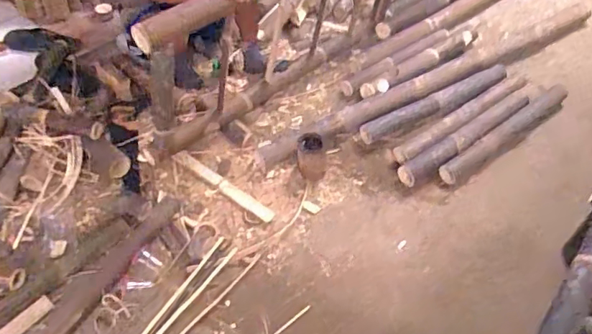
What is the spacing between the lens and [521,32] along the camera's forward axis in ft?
7.88

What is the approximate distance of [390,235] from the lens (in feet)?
5.80

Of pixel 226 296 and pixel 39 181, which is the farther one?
pixel 39 181

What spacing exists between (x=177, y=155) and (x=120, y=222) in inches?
12.76

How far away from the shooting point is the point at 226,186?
6.083ft

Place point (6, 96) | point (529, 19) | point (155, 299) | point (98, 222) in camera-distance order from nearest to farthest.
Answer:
point (155, 299) → point (98, 222) → point (6, 96) → point (529, 19)

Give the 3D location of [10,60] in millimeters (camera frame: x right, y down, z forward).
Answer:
(-1137, -423, 2110)

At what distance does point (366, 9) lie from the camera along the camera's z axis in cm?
237.6

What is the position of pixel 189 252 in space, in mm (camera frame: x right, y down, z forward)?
(-333, 266, 1659)

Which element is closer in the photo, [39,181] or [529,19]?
[39,181]

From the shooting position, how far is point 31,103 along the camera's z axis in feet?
6.33

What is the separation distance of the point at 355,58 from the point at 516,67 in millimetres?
713

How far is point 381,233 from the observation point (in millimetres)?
1767

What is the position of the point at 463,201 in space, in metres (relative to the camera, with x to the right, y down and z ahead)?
(0.632, 0.128, 1.962)

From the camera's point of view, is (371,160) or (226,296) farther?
(371,160)

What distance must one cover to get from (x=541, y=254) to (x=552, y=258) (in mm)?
38

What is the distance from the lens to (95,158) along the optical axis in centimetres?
187.3

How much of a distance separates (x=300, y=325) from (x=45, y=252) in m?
0.82

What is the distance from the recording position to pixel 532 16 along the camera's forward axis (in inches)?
99.68

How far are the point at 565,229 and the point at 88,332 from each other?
1576mm

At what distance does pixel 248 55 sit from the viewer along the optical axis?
237.9cm

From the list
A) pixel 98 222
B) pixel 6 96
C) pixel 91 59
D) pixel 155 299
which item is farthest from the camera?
pixel 91 59

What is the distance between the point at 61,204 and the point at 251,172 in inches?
25.30
